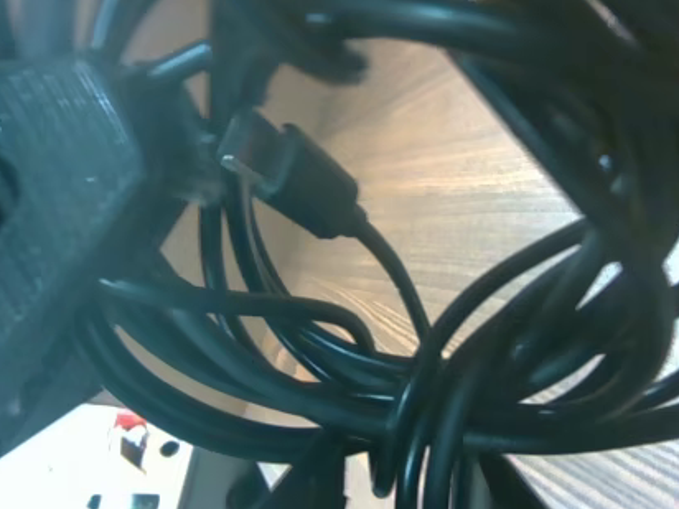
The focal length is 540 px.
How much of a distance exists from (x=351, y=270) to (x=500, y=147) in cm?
28.0

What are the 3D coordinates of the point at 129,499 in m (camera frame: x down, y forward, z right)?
(0.887, 2.019, -0.749)

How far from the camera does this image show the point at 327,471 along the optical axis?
0.247 ft

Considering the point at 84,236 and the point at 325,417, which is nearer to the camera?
the point at 84,236

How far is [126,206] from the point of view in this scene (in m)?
0.065

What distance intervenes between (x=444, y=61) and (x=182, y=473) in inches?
77.16

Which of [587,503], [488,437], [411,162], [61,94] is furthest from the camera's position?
[411,162]

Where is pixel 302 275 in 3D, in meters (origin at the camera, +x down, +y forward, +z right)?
(0.033, 0.839, -0.054)

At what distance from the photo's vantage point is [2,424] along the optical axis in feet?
0.297

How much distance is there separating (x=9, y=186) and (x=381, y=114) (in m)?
0.657

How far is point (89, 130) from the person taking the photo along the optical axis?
61 mm

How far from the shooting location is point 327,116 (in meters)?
0.929

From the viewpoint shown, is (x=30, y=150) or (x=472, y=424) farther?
(x=472, y=424)

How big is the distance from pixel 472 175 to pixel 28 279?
42.0 centimetres

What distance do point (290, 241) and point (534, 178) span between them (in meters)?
0.620

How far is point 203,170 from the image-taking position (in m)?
0.076

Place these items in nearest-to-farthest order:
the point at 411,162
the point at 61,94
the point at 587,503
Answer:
the point at 61,94
the point at 587,503
the point at 411,162

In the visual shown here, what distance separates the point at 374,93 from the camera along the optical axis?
0.733 metres

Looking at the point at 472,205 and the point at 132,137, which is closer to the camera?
the point at 132,137

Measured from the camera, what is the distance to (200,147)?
0.245 feet

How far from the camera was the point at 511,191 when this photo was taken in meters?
0.395

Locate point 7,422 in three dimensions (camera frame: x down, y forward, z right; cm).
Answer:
(2.7, 9.2, -5.2)

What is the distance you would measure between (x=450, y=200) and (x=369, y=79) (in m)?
0.360
